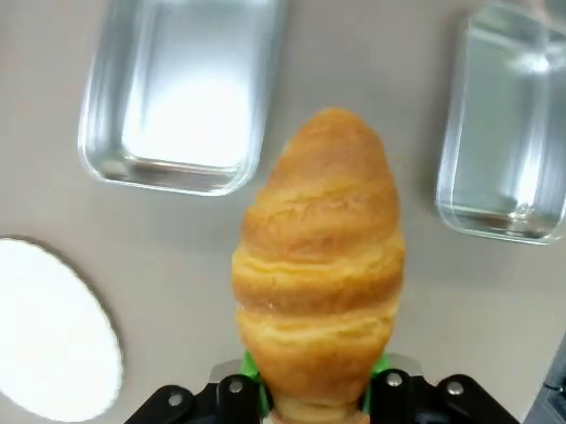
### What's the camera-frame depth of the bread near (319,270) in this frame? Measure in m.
0.104

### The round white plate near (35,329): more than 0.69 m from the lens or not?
No

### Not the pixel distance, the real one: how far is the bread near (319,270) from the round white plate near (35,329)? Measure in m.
0.377

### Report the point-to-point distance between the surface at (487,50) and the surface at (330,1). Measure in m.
0.144

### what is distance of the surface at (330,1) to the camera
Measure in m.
0.287

